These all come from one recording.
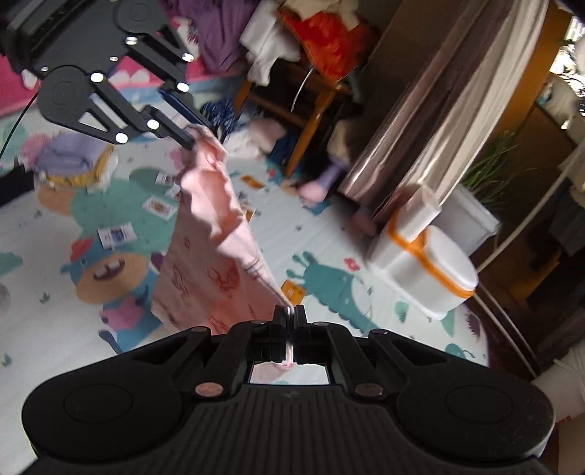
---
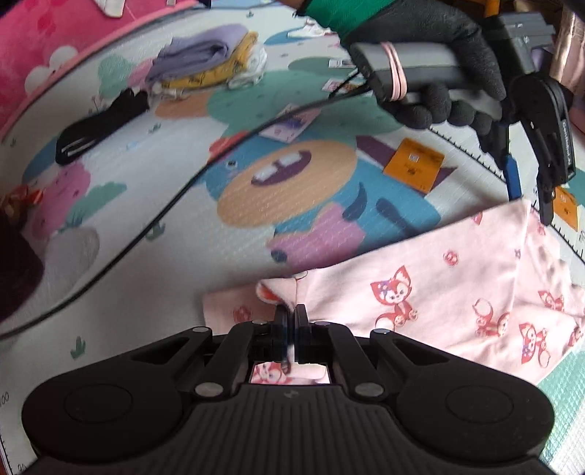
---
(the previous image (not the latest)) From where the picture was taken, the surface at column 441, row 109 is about 74 cm away.
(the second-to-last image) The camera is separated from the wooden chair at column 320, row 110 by 90 cm.
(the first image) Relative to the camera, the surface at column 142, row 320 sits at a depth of 44 cm.
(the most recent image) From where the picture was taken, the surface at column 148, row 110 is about 46 cm away.
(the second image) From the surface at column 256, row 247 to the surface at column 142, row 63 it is 64 cm.
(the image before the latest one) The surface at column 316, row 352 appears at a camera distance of 10 cm.
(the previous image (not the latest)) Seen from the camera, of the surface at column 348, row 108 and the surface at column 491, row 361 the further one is the surface at column 348, row 108.
